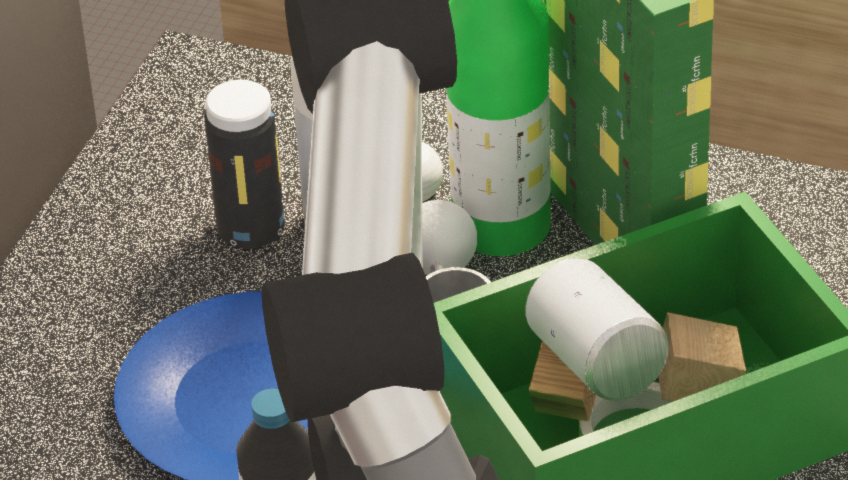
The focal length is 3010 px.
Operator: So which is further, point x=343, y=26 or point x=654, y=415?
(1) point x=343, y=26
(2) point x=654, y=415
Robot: 2
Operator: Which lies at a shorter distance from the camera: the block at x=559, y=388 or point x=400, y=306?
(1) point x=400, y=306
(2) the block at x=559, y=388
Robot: 1
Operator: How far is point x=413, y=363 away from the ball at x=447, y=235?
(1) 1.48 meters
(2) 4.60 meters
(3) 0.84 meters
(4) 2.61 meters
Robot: 3
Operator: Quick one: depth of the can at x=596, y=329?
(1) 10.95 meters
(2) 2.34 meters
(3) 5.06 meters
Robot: 2
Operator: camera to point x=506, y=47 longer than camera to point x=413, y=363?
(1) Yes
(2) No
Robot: 1
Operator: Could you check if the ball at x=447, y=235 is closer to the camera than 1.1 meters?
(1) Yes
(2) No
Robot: 2
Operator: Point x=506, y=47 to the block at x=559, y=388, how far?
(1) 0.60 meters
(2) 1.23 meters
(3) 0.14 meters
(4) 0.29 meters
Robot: 4
